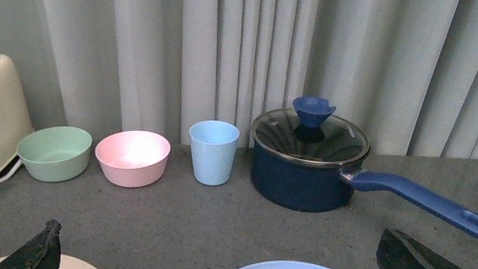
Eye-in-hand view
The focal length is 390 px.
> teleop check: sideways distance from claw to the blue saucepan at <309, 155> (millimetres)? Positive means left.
-160
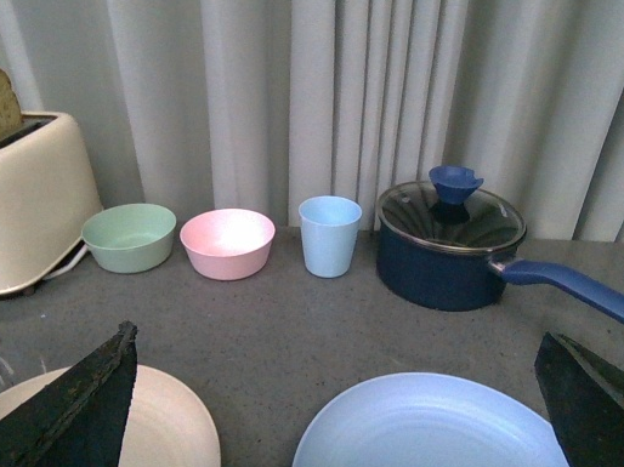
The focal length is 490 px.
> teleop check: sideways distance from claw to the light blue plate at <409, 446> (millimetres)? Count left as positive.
-85
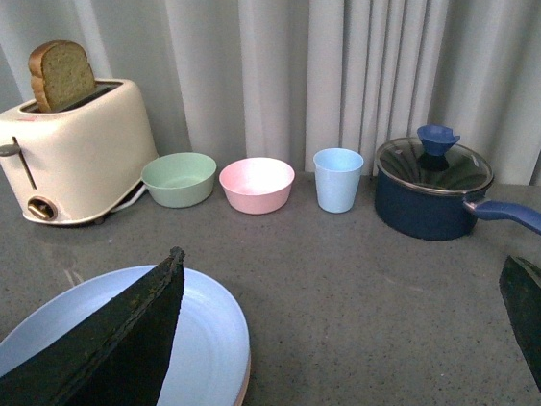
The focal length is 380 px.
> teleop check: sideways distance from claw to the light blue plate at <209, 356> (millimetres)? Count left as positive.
102
